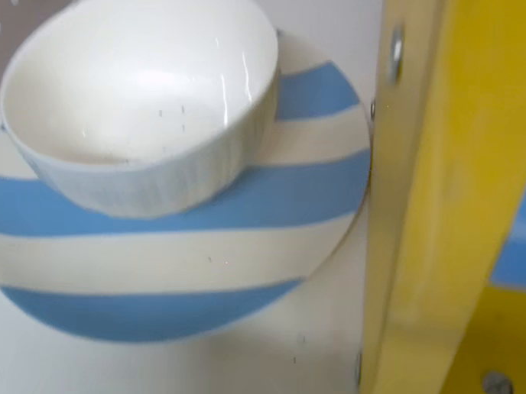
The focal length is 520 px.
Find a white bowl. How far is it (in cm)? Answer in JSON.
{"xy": [141, 81], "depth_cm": 27.0}
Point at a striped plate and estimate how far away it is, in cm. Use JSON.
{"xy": [105, 278], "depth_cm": 22.7}
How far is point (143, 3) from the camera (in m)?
0.257
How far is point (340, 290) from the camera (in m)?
0.213
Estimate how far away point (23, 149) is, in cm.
19.3
